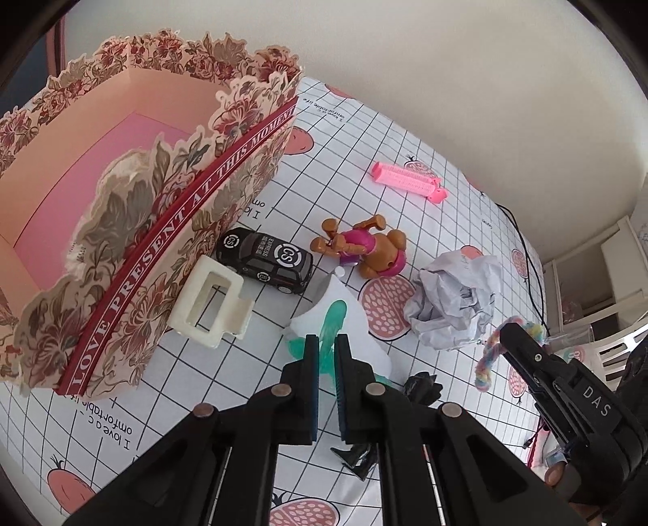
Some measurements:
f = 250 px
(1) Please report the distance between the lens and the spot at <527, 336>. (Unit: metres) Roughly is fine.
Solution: 0.12 m.
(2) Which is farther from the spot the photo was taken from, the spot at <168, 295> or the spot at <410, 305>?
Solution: The spot at <410, 305>.
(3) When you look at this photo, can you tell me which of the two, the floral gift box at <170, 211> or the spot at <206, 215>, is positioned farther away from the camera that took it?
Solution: The spot at <206, 215>.
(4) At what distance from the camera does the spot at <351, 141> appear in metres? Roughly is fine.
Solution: 0.29 m.
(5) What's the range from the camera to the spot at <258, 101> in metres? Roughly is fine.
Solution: 0.11 m.
